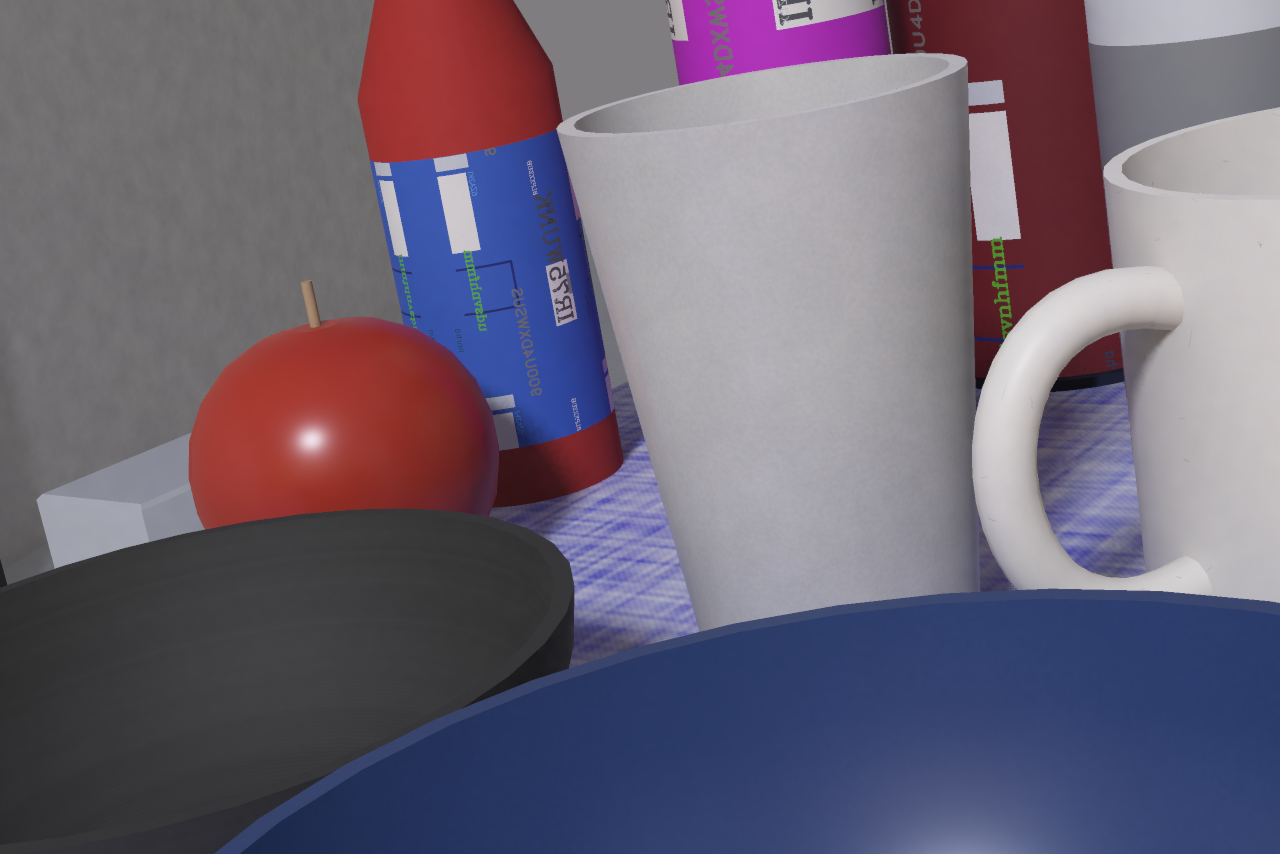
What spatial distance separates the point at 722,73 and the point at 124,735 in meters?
0.22

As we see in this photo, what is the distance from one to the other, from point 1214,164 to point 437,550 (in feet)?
0.51

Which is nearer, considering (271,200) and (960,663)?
(960,663)

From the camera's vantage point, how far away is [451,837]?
224mm

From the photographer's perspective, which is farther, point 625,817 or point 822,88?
point 822,88

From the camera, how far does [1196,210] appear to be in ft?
0.98

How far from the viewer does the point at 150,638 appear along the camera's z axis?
360mm

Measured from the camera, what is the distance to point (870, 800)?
23.8 centimetres

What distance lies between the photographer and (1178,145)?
354 millimetres

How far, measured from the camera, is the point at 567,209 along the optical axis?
0.49 meters

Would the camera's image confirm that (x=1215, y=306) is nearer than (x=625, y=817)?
No

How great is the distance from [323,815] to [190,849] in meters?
0.04

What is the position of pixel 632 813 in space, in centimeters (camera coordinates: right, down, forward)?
(-0.1, 4.6, 23.5)

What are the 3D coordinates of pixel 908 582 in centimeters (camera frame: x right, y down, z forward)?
(4.6, 2.7, 33.8)

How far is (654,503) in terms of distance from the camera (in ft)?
1.59

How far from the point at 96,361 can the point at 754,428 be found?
3852 millimetres

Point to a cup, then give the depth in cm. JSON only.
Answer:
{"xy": [796, 324], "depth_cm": 31.8}

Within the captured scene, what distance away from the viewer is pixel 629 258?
0.33m
